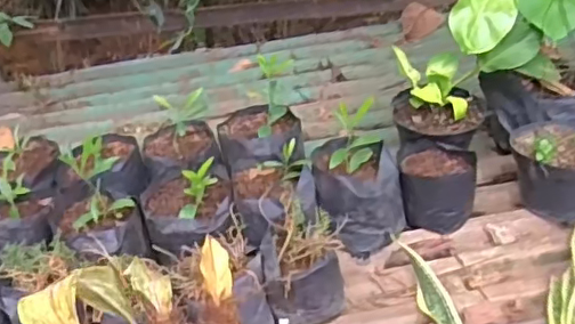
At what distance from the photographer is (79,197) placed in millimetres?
1129

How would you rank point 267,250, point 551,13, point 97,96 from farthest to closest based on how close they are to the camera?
point 97,96 > point 551,13 > point 267,250

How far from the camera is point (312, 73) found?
1647 mm

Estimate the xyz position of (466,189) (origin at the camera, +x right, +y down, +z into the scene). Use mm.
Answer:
(294, 45, 1114)

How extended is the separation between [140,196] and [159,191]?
1.24 inches

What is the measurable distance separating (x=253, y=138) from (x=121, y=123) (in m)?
0.51

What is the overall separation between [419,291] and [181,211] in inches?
15.40

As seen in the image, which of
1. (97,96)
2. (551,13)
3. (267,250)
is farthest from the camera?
(97,96)

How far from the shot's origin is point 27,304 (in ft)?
1.48

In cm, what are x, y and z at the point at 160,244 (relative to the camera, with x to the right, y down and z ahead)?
(-20.3, 13.1, 104.2)

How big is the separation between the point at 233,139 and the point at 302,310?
0.35m

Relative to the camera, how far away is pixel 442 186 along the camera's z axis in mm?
1116

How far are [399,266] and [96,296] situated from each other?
0.70m

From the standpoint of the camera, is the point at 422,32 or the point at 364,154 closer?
the point at 364,154

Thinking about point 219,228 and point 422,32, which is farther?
point 422,32

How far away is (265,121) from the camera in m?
1.23

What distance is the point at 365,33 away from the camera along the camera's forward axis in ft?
5.91

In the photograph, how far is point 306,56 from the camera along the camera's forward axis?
1.73m

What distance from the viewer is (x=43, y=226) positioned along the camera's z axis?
1045mm

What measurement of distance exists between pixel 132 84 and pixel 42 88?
0.777 feet

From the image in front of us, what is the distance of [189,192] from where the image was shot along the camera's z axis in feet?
3.52

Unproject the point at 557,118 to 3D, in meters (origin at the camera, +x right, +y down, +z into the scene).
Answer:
(0.485, -0.081, 1.214)

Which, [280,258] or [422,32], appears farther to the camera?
[422,32]
